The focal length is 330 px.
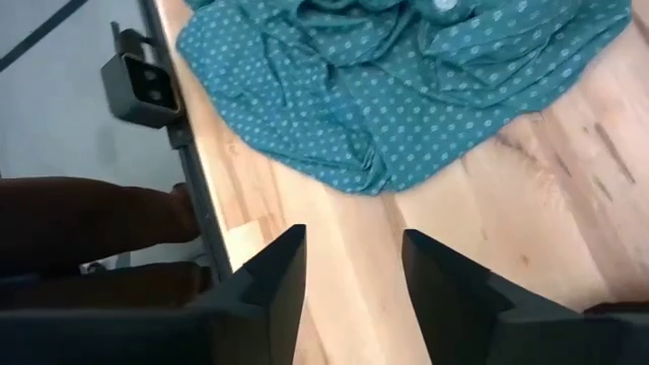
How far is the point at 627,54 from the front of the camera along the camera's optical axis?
0.564 ft

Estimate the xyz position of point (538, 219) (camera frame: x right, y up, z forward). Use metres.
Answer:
(0.121, -0.020, 0.185)

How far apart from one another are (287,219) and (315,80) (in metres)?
0.101

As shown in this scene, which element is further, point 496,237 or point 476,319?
point 496,237

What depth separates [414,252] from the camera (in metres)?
0.095

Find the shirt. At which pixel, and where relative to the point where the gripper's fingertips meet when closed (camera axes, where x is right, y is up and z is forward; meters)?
[407,91], offset (0.040, 0.077, 0.096)

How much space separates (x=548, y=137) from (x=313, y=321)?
190 millimetres

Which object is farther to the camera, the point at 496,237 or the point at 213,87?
the point at 213,87

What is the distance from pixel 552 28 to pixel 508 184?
0.278ft

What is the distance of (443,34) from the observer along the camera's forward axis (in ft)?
0.578

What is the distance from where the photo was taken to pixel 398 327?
212 millimetres

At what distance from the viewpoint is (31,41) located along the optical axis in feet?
5.451

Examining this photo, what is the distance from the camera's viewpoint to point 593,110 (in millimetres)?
177

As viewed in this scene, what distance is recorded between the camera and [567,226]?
0.180m

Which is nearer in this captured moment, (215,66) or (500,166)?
(500,166)

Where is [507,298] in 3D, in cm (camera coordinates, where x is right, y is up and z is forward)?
(3.5, -2.2, 6.3)

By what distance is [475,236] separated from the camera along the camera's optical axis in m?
0.196

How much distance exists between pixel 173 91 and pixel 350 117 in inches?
6.25
